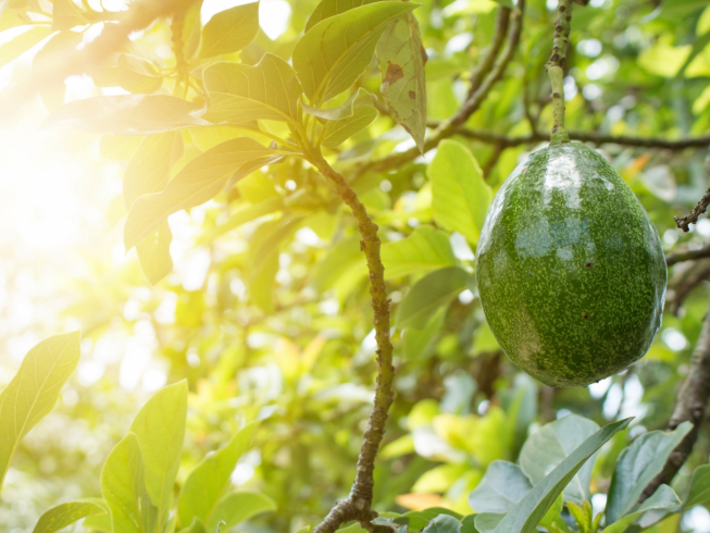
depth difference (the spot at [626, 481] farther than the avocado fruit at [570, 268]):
63 mm.
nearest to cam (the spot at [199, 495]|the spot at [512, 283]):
The spot at [512, 283].
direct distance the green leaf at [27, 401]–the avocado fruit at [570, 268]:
295 mm.
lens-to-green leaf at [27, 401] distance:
457 mm.
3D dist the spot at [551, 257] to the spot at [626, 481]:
148 mm.
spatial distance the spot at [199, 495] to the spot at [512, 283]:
249 mm.
